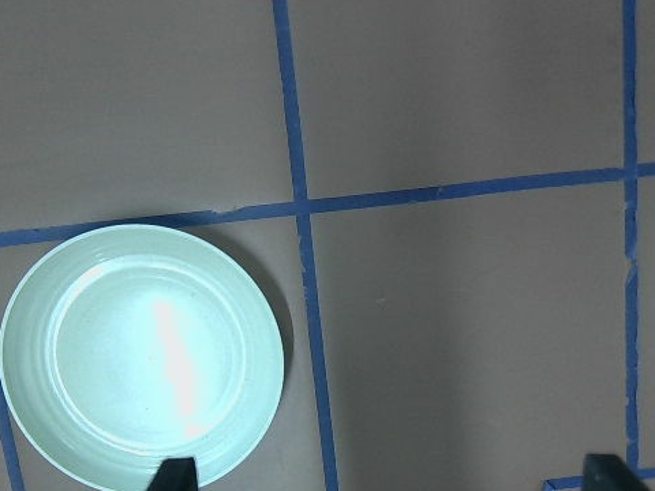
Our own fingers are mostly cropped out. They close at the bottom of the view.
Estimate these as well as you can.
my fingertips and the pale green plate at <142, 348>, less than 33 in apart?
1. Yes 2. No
1

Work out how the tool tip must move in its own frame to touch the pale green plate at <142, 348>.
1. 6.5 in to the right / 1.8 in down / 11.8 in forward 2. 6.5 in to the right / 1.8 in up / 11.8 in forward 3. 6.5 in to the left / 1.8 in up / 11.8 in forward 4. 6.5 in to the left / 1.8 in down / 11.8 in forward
4

